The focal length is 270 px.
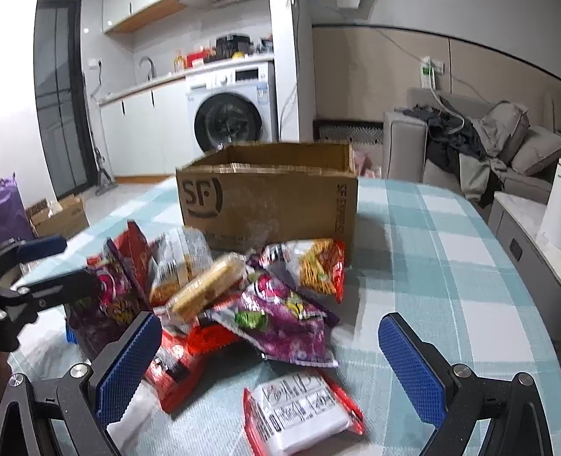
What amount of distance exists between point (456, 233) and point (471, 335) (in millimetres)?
209

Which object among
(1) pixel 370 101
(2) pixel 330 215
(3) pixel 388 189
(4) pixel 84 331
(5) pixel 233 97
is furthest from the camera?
(1) pixel 370 101

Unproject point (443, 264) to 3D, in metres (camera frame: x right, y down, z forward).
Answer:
(0.208, 0.044, 0.288)

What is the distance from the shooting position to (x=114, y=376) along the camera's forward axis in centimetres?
6.0

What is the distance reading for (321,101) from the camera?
2.469 metres

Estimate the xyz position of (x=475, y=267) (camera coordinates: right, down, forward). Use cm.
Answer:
(26.3, 4.8, 27.9)

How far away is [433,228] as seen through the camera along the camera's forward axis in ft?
1.212

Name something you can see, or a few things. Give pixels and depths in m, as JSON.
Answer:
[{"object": "red-edged white packet", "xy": [301, 409], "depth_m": 0.138}]

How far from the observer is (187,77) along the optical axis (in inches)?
69.98

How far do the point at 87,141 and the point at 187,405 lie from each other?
3.102 meters

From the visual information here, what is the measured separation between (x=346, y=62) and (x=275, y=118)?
3.712 ft

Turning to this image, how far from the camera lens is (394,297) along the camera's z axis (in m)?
0.247

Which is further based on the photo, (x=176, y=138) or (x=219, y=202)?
(x=176, y=138)

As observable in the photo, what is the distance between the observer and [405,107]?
7.418 feet

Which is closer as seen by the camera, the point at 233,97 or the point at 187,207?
the point at 187,207

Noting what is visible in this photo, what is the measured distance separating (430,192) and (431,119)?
1.026 metres

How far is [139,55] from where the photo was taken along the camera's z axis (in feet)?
7.996

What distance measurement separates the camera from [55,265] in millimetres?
317
